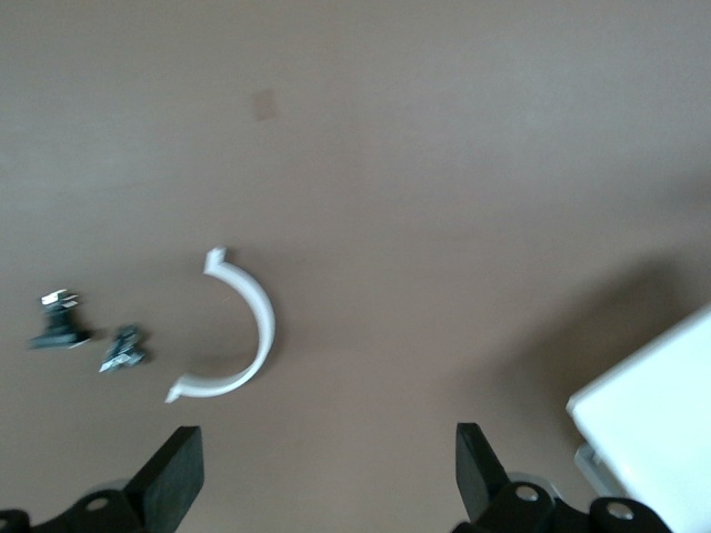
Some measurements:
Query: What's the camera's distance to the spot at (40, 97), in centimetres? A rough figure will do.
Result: 46
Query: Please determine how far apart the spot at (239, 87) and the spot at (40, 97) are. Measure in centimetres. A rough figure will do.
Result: 21
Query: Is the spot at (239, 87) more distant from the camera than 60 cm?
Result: No.
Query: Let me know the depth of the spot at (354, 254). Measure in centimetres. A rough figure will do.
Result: 50
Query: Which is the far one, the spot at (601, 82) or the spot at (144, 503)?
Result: spot at (601, 82)
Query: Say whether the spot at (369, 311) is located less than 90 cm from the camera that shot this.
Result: Yes.
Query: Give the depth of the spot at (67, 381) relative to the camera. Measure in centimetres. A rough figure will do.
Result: 53
